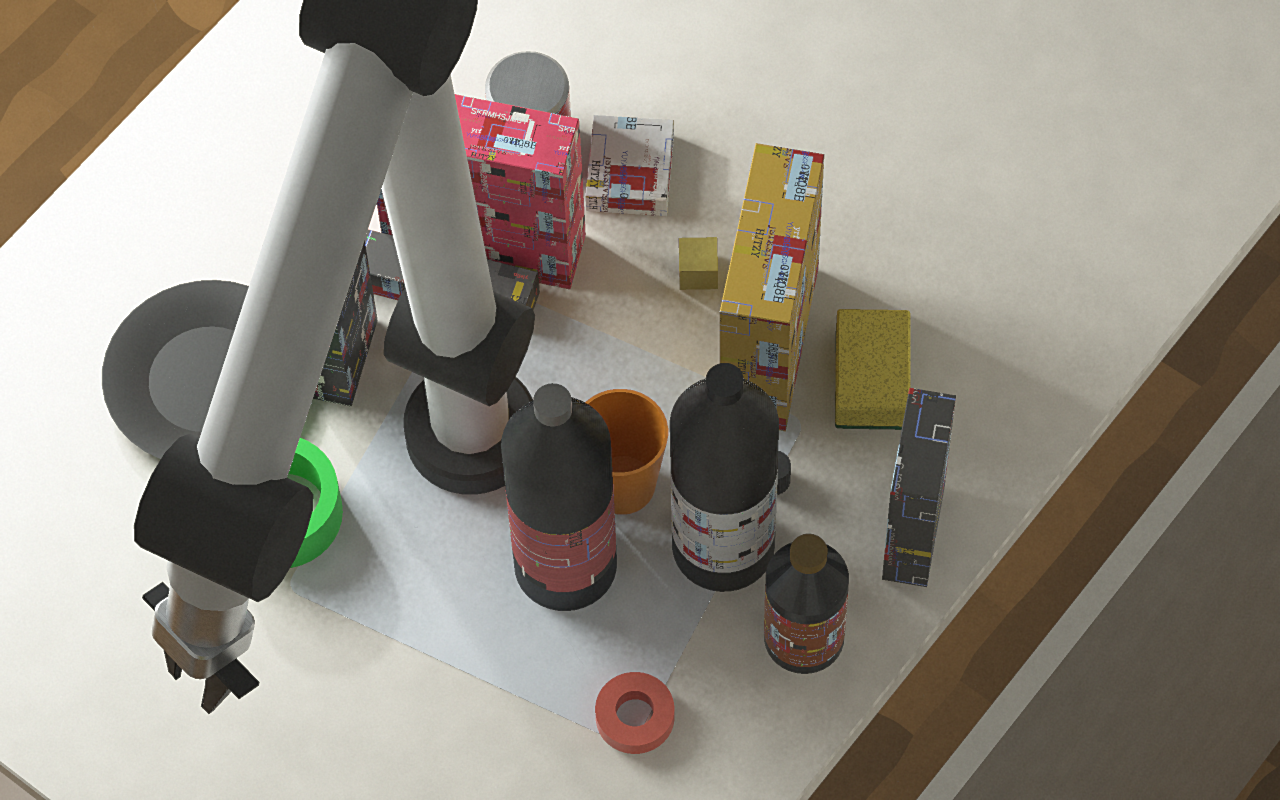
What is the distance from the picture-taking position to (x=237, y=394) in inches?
106.35

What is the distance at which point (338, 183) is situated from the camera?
268.5 centimetres

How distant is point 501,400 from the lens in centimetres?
329.0

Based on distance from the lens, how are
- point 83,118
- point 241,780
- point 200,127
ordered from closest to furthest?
point 241,780 → point 200,127 → point 83,118

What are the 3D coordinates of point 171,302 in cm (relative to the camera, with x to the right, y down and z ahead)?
(-41.2, -8.6, 343.1)

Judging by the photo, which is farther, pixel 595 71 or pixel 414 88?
pixel 595 71

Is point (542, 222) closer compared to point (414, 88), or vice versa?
point (414, 88)

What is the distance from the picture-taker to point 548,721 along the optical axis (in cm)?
326.3

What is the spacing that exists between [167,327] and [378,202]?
8.68 inches

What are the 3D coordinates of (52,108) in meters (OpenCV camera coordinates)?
(-0.686, -0.340, 4.554)

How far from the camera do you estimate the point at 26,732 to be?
326.6 centimetres

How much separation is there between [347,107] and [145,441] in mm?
761

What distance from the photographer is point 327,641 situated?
3.299 m

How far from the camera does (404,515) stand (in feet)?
10.990

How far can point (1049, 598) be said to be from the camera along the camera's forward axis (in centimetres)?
425.4

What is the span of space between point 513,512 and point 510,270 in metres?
0.311

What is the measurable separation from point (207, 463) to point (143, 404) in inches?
27.48
